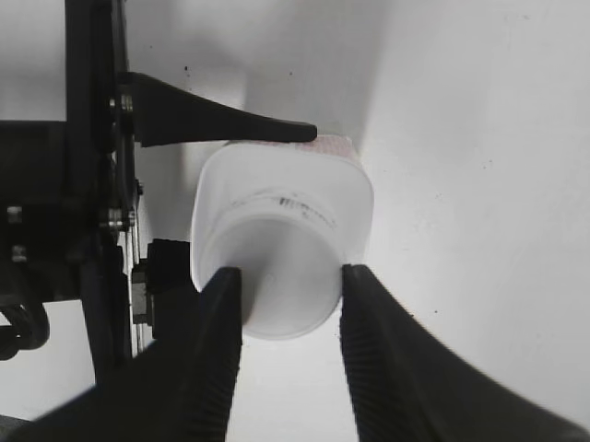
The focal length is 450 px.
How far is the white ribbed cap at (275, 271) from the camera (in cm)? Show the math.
Actual size: about 3.6 cm
Edges: (235, 222), (319, 324)
Apparent size = sqrt((319 - 235)^2 + (324 - 222)^2) = 132 px
Depth = focal length * actual size / apparent size = 450 * 3.6 / 132 = 12.3 cm
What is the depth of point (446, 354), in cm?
7.9
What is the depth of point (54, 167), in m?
0.141
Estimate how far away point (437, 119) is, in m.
0.224
